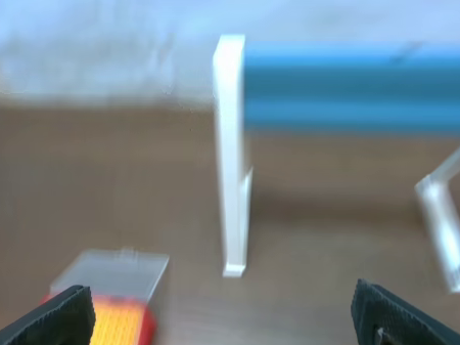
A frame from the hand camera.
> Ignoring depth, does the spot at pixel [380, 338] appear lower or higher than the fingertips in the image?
Lower
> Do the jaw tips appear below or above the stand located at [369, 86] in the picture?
Below
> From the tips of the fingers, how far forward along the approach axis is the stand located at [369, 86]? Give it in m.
~0.202 metres
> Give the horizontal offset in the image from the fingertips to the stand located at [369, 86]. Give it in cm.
Right by 11.3 centimetres
